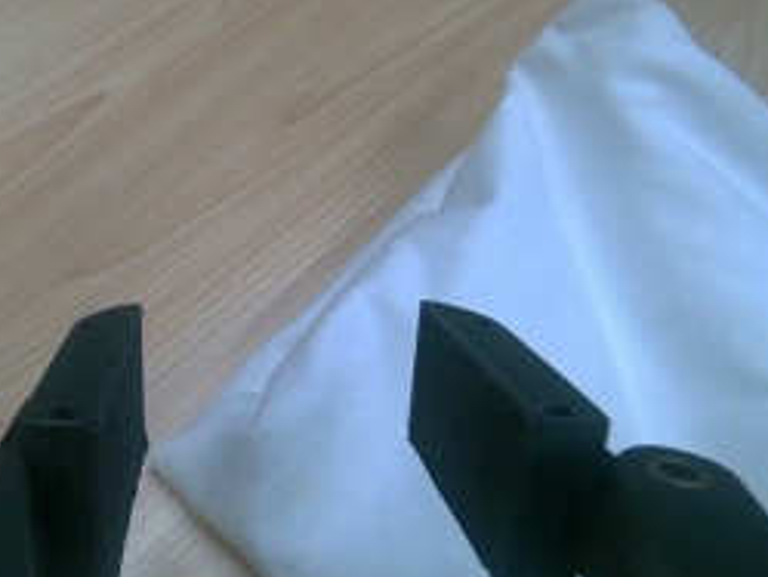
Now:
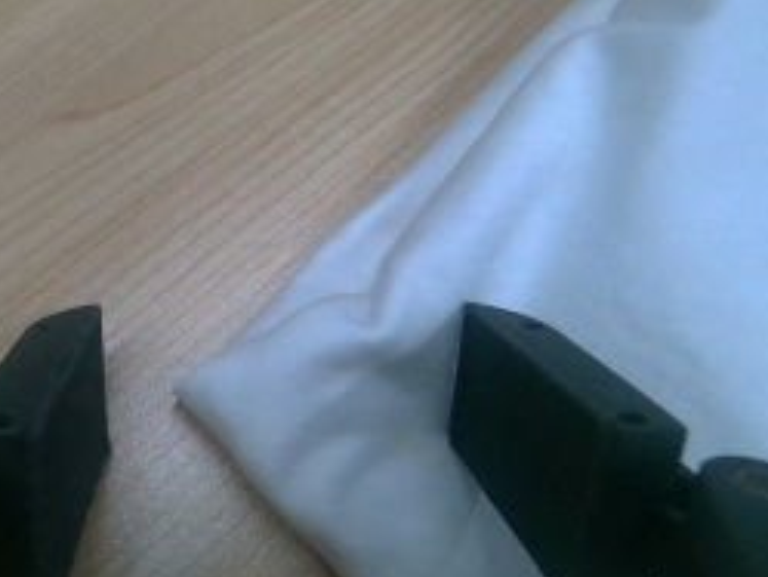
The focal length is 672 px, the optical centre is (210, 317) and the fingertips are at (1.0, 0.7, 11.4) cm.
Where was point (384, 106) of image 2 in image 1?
[297, 257]
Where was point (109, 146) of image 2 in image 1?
[107, 292]
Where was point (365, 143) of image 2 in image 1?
[283, 285]
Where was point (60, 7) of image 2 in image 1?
[73, 195]
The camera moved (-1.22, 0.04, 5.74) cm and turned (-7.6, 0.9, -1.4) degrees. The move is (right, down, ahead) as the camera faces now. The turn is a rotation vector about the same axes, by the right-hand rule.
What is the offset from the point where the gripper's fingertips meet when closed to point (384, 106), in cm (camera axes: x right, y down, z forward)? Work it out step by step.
In image 1: (297, 257)
Lens distortion: small
Corrected for the turn = (297, 257) rotated by (7.6, -0.9, 1.4) degrees = (291, 168)
Disparity in x = 291 − 384 = -93 px
Pixels from centre = 291 − 210 = 81 px
Depth = (focal length × move right − pixels from centre × move ahead) ÷ disparity = (672 × (-1.22) − 81 × 5.74) ÷ (-93) = (-819.84 − 464.94) ÷ (-93) = -1284.78 ÷ (-93) = 13.8 cm
Right of the camera = (x − centre x) × depth ÷ focal length = (384 − 210) × 13.8 ÷ 672 = 3.6 cm
Down from the camera = (y − centre y) × depth ÷ focal length = (106 − 317) × 13.8 ÷ 672 = -4.3 cm
From the fingertips = (right, down, depth) − fingertips = (3.6, -4.3, 13.8) − (1.0, 0.7, 11.4) = (2.6, -5.0, 2.4) cm
Between the fingers? no
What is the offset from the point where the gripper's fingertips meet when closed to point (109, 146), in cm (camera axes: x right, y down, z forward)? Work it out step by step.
In image 1: (107, 292)
Lens distortion: small
Corrected for the turn = (107, 292) rotated by (7.6, -0.9, 1.4) degrees = (96, 199)
Disparity in y = 199 − 146 = 53 px
Pixels from centre = 199 − 317 = -118 px
Depth = (focal length × move down − pixels from centre × move ahead) ÷ disparity = (672 × 0.04 − (-118) × 5.74) ÷ 53 = (26.88 − (-677.32)) ÷ 53 = 704.2 ÷ 53 = 13.3 cm
Right of the camera = (x − centre x) × depth ÷ focal length = (109 − 210) × 13.3 ÷ 672 = -2.0 cm
Down from the camera = (y − centre y) × depth ÷ focal length = (146 − 317) × 13.3 ÷ 672 = -3.4 cm
From the fingertips = (right, down, depth) − fingertips = (-2.0, -3.4, 13.3) − (1.0, 0.7, 11.4) = (-3.0, -4.1, 1.9) cm
Between the fingers? no
